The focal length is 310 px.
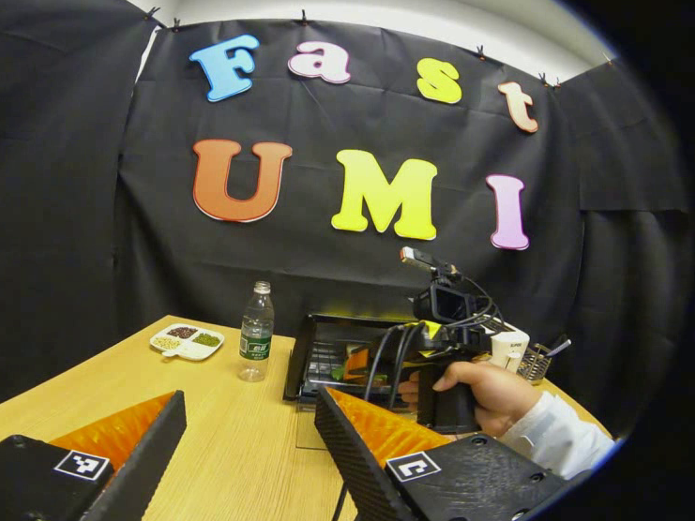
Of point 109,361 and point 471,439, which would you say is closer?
point 471,439

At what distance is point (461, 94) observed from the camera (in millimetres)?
1000

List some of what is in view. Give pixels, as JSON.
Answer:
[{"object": "white appliance", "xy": [509, 346]}, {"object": "oven", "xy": [339, 360]}]

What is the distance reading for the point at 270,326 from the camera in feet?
1.72

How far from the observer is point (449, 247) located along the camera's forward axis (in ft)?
3.19

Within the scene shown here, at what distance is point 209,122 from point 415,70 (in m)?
0.85

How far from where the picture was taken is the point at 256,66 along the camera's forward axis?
0.85 m

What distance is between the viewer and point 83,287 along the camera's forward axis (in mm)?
620

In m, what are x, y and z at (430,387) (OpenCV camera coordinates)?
(0.099, 0.150, 0.292)

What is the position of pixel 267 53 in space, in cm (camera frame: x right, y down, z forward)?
(-21.9, -89.3, 85.7)

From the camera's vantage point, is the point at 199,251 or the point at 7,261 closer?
the point at 7,261

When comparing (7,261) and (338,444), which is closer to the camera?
(338,444)

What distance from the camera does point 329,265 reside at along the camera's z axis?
3.030ft

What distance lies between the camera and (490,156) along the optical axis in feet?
3.24

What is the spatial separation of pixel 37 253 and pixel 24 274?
74 millimetres

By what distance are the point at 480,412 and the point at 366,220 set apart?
77.5 cm

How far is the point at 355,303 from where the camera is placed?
94.0 cm

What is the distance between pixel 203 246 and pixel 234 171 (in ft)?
0.95
